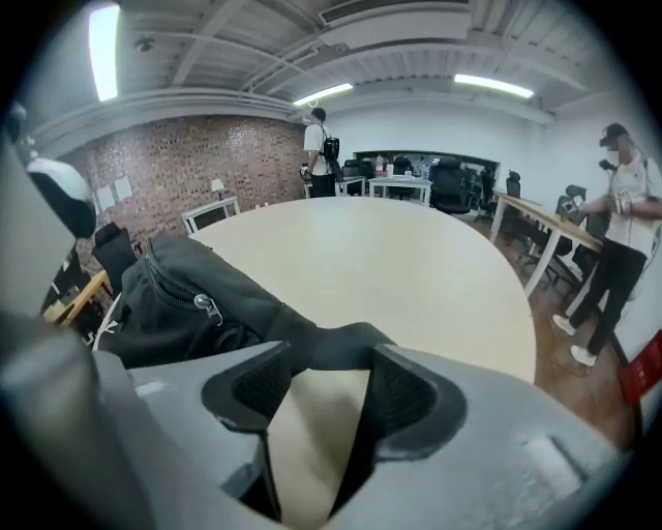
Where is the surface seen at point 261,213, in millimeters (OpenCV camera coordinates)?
(-329, -236, 648)

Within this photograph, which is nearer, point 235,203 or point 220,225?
point 220,225

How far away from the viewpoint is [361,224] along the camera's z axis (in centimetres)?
40.0

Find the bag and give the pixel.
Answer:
(177, 300)

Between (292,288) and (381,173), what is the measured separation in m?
2.215

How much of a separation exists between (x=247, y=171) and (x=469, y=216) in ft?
16.051

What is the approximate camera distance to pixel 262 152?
2.792m

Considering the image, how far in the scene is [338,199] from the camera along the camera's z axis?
707 millimetres

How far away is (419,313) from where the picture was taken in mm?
153

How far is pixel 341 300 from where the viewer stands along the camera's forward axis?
0.183m

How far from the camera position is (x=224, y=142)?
2.057 meters

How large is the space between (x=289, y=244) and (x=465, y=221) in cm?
370.4

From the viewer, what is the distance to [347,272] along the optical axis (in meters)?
0.230

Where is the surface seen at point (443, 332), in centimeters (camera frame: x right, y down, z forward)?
(10.7, 6.5, 12.7)

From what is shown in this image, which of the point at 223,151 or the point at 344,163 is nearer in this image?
the point at 223,151

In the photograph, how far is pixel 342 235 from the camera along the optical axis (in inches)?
13.67

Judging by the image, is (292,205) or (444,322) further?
(292,205)

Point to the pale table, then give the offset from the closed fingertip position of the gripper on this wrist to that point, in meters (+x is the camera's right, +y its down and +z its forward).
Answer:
(394, 258), offset (0.108, -0.066, 0.143)

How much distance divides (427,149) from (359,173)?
69.55 inches
